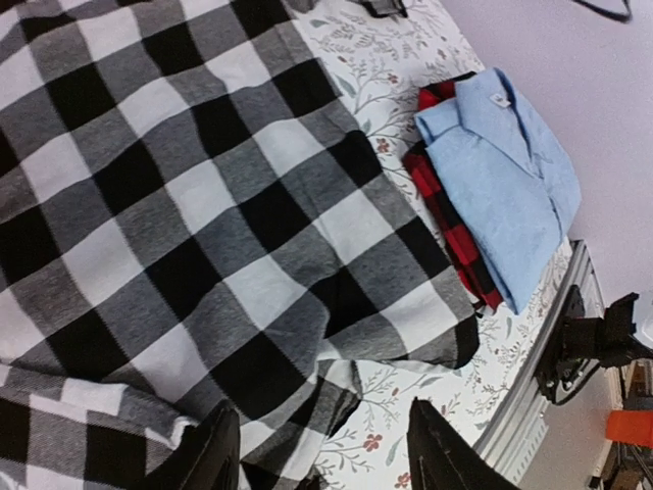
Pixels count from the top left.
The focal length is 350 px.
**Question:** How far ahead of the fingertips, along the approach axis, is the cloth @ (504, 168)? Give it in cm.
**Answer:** 24.3

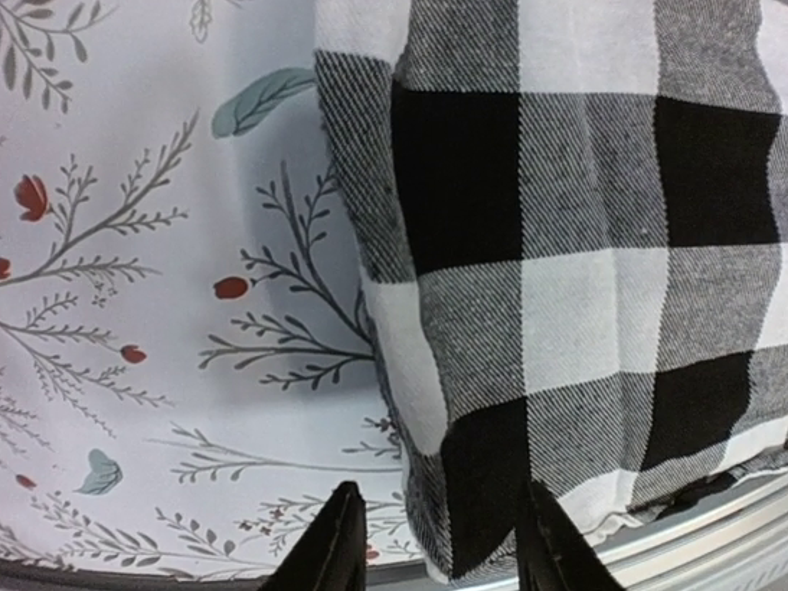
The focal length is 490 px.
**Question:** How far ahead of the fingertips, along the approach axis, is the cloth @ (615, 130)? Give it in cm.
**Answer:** 5.1

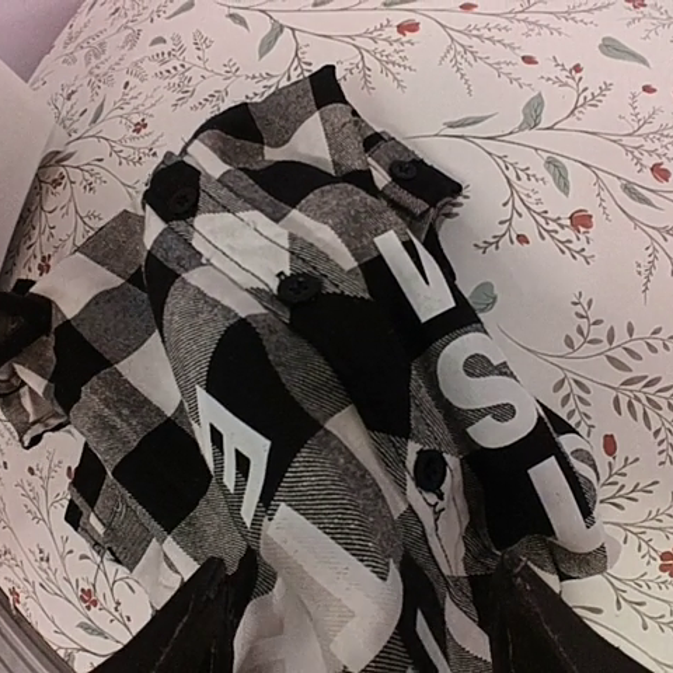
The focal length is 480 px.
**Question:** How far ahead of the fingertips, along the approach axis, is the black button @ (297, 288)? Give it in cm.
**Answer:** 7.3

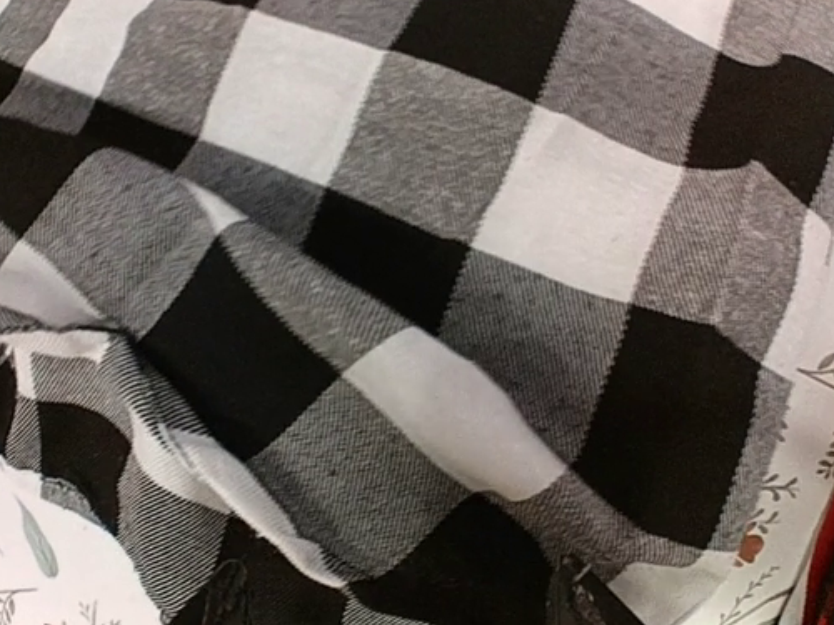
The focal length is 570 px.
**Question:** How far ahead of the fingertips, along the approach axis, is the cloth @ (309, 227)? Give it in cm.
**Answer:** 7.2

